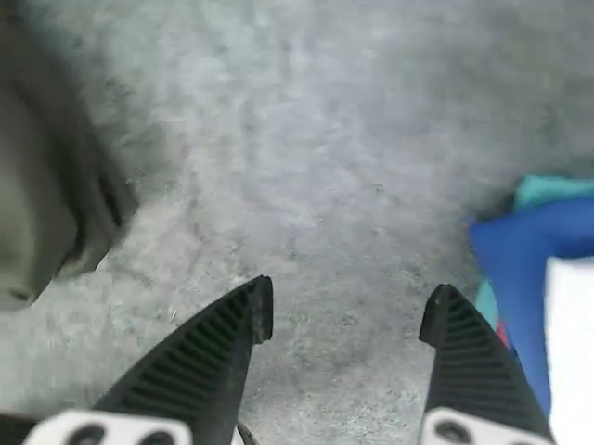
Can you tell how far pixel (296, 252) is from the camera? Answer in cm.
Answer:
22.3 cm
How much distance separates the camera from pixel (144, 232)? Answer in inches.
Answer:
8.6 in
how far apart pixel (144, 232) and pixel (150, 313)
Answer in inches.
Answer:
2.0 in
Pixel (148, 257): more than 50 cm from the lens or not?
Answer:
no
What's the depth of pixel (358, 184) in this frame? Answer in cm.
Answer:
20.7 cm
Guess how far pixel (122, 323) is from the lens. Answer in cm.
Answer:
24.3 cm
